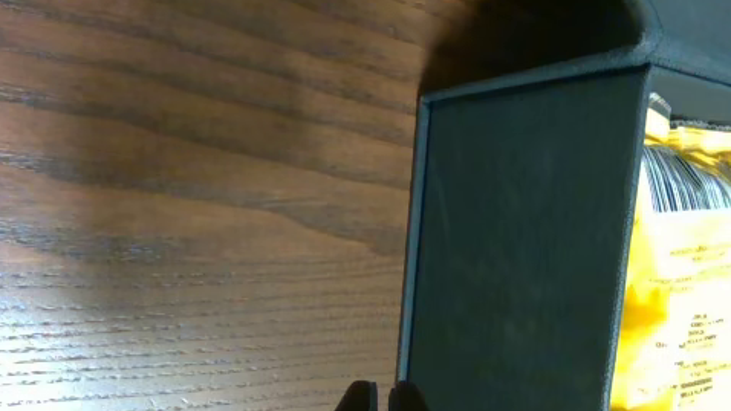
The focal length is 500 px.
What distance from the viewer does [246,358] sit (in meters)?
0.15

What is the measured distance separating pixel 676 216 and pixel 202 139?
0.12m

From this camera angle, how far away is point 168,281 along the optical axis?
0.454 feet

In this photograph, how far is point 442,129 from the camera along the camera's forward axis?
15.8 cm

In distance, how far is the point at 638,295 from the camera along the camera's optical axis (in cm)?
11.1

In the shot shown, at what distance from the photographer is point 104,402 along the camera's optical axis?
134 mm

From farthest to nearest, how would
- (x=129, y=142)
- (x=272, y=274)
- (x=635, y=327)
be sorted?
(x=272, y=274)
(x=129, y=142)
(x=635, y=327)

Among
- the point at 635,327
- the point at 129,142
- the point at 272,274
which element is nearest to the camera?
the point at 635,327

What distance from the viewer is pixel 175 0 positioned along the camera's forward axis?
0.436ft

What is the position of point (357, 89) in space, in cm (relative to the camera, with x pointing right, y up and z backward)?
(-0.3, 3.6, -15.7)

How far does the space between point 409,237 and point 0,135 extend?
0.379 ft

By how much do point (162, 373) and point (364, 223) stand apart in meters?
0.07

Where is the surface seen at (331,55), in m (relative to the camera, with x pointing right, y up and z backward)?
(-0.010, 0.045, -0.153)

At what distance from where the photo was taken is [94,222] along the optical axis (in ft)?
0.42

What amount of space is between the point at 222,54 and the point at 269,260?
0.06 meters

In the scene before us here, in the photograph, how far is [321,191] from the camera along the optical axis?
6.11 inches

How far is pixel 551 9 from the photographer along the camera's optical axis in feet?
0.62

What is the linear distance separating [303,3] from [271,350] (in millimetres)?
105

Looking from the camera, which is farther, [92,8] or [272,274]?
[272,274]

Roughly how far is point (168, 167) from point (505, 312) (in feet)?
0.32

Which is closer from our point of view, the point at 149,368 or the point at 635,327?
the point at 635,327

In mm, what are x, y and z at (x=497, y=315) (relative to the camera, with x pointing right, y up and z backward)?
(36, -30, -132)
